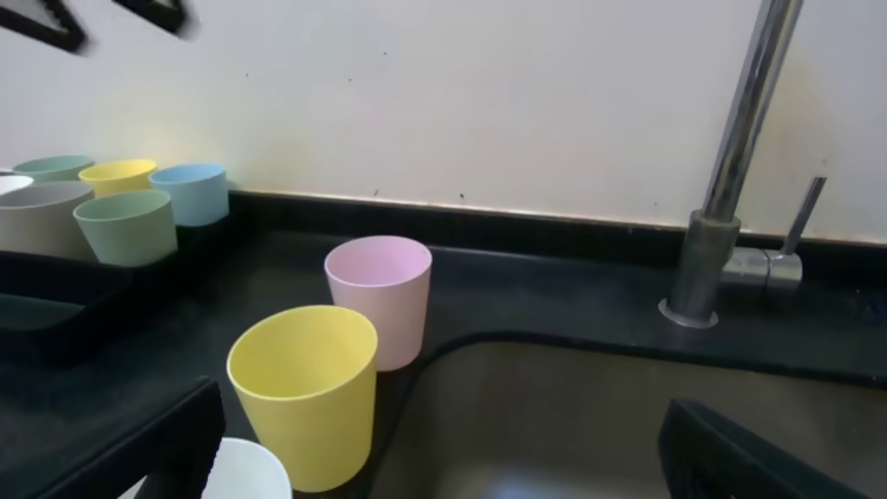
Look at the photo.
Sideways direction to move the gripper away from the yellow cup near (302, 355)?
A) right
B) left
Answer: A)
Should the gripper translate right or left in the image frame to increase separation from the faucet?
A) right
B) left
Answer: B)
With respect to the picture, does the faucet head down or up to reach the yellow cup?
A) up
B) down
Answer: B)
